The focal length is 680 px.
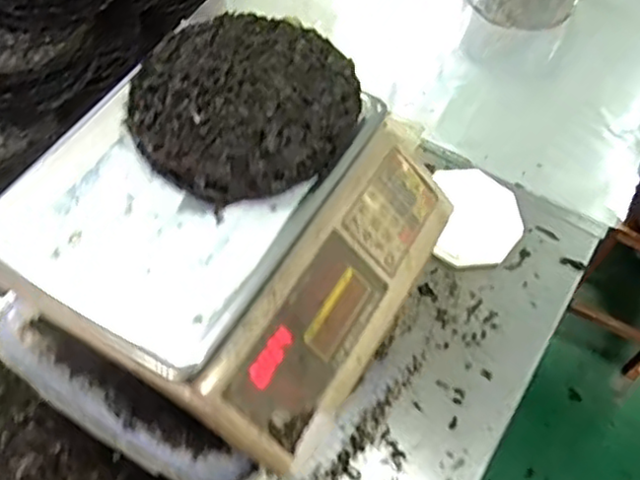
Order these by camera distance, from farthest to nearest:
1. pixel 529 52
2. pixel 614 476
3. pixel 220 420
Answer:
pixel 614 476
pixel 529 52
pixel 220 420

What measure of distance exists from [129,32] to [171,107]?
47.2 centimetres

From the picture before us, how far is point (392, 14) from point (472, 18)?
0.134m

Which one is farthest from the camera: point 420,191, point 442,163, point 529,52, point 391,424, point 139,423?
point 529,52

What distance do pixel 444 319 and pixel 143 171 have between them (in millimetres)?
417

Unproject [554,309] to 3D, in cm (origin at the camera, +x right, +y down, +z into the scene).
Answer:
(29.0, 8.7, 85.1)

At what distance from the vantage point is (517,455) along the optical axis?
4.434 ft

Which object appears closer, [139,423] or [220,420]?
[220,420]

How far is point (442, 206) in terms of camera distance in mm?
675

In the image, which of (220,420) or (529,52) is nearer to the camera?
(220,420)

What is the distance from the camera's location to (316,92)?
1.998 feet

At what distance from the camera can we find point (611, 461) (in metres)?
1.359

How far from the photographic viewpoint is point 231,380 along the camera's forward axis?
529 mm

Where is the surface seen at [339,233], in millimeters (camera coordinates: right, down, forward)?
(17, -6, 605)

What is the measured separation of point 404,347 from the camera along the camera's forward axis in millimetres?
805

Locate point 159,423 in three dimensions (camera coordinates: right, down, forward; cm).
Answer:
(-14.0, 15.9, 58.8)

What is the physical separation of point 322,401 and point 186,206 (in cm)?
20.0

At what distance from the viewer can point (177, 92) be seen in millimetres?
604

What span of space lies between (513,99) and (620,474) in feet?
2.645

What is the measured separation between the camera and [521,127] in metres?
0.988

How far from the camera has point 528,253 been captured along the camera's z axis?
0.880 m

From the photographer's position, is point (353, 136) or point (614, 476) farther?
point (614, 476)

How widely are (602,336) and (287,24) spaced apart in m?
1.084
